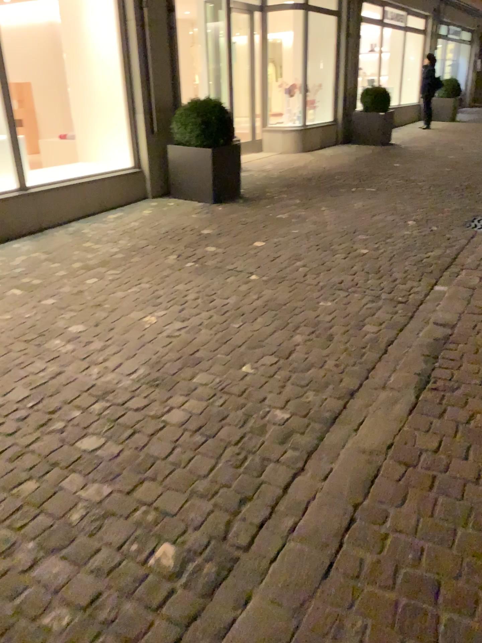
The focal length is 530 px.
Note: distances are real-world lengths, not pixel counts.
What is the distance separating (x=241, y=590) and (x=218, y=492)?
401 mm

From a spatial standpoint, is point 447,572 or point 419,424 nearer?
point 447,572

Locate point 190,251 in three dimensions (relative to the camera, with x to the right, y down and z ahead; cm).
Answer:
(-41, -52, 440)

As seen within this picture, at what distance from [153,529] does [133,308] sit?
5.93 ft

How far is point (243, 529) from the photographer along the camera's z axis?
172cm

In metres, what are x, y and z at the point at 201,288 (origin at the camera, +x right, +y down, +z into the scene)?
(-0.27, -0.17, 3.63)

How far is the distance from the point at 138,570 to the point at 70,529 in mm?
293

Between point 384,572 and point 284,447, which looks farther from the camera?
point 284,447

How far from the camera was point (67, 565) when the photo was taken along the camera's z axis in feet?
5.26

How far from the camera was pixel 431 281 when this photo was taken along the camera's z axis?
3.72 metres

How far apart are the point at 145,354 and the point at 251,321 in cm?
68

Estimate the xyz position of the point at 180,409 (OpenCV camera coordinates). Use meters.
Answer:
(-0.26, 0.42, 2.34)

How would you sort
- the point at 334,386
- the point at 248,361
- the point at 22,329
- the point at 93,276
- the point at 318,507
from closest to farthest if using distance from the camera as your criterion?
the point at 318,507 < the point at 334,386 < the point at 248,361 < the point at 22,329 < the point at 93,276

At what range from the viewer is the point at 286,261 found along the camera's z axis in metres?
4.14

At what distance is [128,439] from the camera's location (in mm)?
2146

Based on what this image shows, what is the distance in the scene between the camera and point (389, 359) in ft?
8.93

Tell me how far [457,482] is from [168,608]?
1053 mm

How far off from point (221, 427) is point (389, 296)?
1.74 metres

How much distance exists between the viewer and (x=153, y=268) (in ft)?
13.2

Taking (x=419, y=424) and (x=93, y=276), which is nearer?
(x=419, y=424)

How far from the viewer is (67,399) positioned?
95.1 inches

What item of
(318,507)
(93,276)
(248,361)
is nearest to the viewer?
(318,507)

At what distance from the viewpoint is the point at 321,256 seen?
13.9 feet
